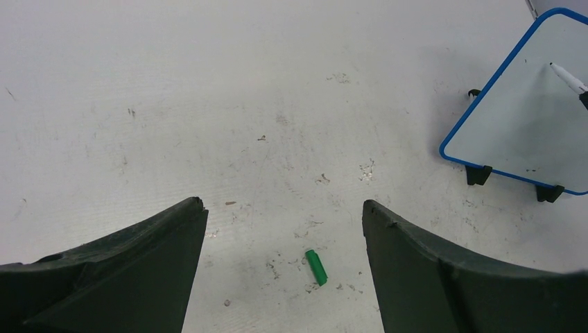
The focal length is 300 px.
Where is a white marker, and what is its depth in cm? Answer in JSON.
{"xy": [572, 81], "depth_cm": 34.4}
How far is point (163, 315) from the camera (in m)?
0.10
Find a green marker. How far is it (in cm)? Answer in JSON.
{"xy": [317, 268], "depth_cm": 35.5}
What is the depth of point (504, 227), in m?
0.47
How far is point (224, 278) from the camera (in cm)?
33.2
